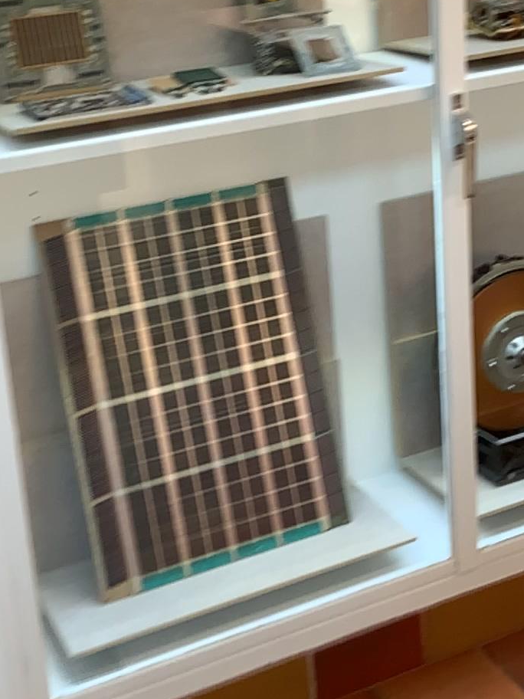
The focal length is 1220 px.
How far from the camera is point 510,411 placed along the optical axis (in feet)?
8.87

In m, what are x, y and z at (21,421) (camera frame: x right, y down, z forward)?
(-0.45, 0.13, 2.36)

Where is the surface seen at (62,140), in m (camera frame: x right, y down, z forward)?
(-0.32, -0.33, 1.93)

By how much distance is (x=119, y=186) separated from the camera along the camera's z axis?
7.68 ft

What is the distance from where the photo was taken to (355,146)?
8.37 feet

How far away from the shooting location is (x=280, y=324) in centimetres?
249

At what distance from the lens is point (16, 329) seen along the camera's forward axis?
232cm

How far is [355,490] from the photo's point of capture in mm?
2793

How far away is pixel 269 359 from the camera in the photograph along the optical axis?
2481 mm

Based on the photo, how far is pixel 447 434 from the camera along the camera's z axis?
7.79ft

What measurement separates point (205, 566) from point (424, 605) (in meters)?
0.44

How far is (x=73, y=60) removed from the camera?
7.04 feet

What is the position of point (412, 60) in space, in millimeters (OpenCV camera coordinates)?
(286, -544, 2261)
